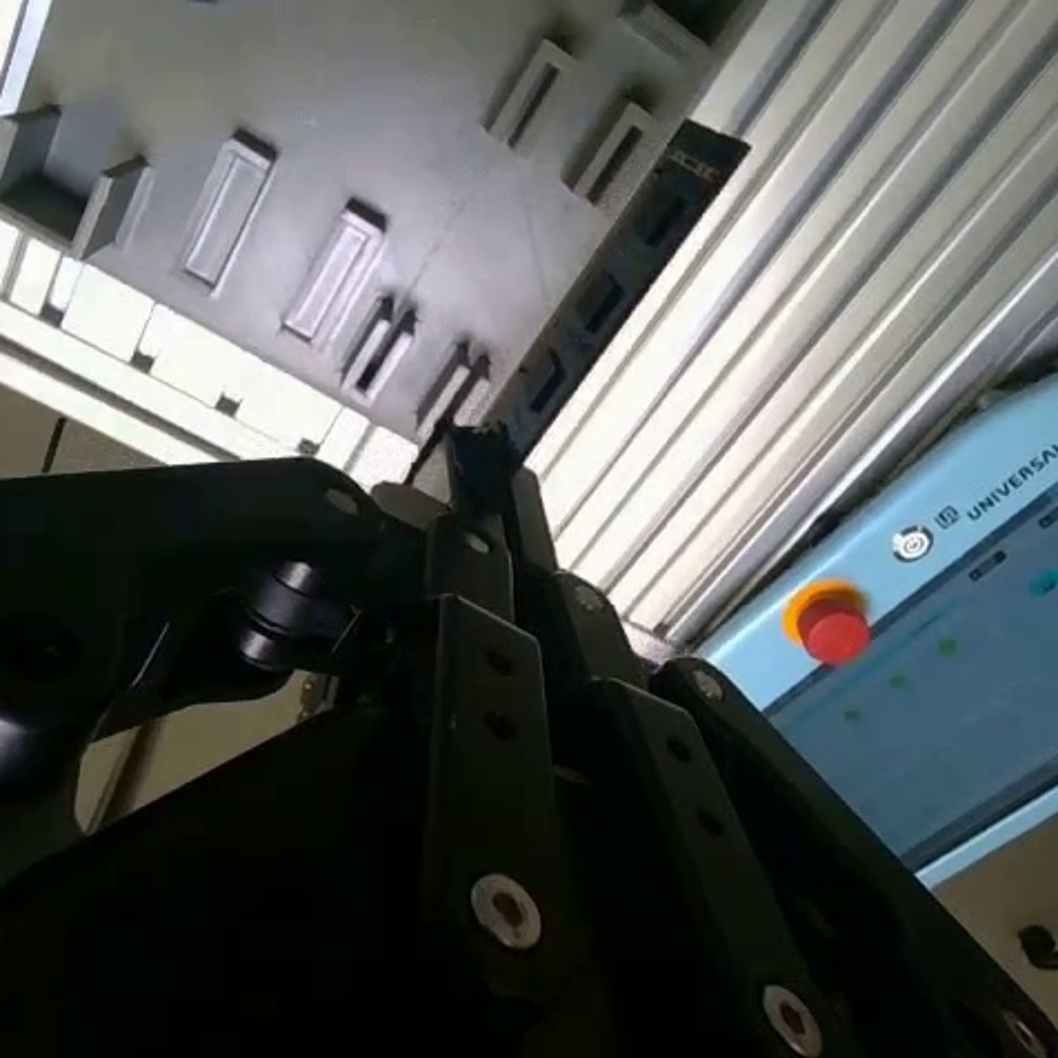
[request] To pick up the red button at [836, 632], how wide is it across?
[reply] ~28 mm.
